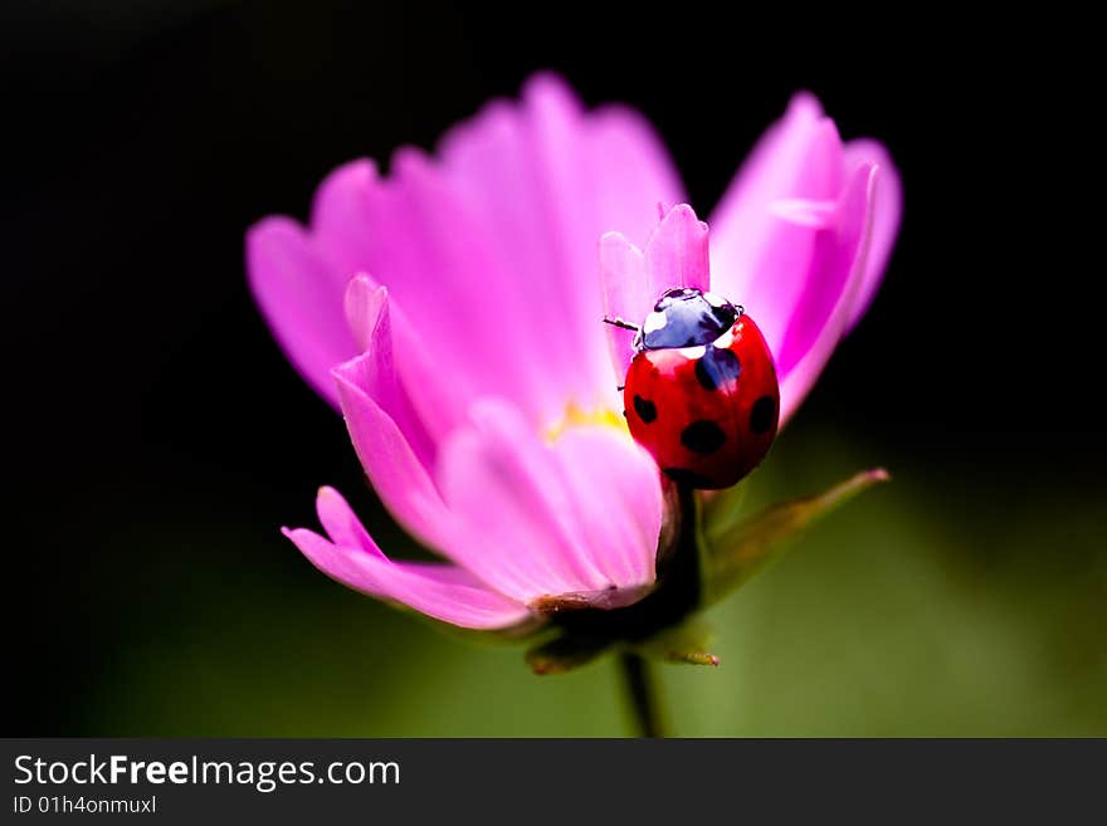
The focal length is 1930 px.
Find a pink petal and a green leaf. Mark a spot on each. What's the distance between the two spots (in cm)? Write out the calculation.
Pink petal: pixel (560, 211), depth: about 8.4 cm
Green leaf: pixel (767, 534), depth: about 6.4 cm
Difference across the image: about 1.4 cm
Depth difference = 8.4 - 6.4 = 2.0 cm
Distance = sqrt(difference across the image^2 + depth difference^2) = sqrt(1.4^2 + 2.0^2) = 2.4 cm
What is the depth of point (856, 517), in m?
0.10
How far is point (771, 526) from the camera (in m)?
0.07
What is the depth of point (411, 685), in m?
0.10
